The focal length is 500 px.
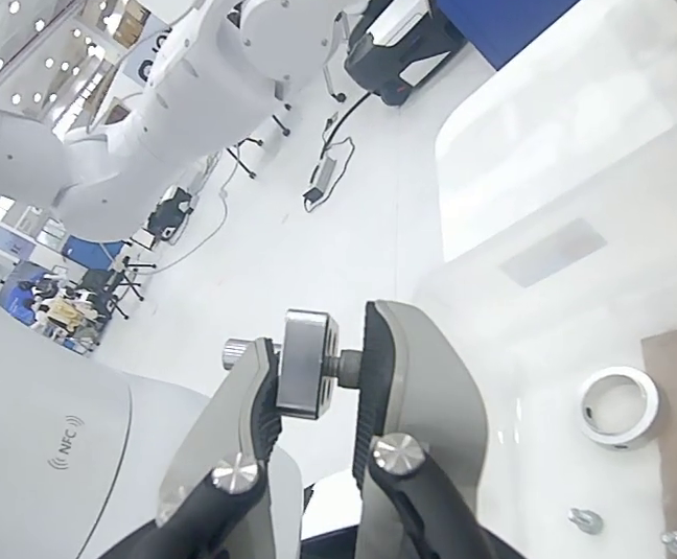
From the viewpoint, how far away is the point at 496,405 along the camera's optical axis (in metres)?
0.367

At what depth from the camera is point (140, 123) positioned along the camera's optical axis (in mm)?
532

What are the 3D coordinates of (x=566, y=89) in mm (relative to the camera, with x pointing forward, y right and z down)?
(496, 214, -174)

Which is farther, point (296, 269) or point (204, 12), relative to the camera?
point (296, 269)

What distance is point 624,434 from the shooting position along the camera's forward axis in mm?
282

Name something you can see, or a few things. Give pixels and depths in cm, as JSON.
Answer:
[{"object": "small metal roller", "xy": [305, 365], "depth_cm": 11.9}]

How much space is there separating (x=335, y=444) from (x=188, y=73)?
1527 mm

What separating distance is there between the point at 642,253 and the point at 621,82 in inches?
7.99

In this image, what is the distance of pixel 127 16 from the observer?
5.395m

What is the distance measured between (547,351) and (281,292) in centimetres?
258.3

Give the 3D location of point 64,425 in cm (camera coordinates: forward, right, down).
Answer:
(32.3, -18.7, 10.0)

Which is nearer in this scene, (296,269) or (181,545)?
(181,545)

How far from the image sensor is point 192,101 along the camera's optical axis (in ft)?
1.621

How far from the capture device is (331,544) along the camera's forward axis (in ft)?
2.794

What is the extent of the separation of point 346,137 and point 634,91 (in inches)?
119.68

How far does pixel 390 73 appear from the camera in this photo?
115.28 inches

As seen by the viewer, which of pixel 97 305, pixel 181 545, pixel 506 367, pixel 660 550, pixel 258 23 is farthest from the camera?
pixel 97 305

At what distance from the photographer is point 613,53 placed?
476 millimetres
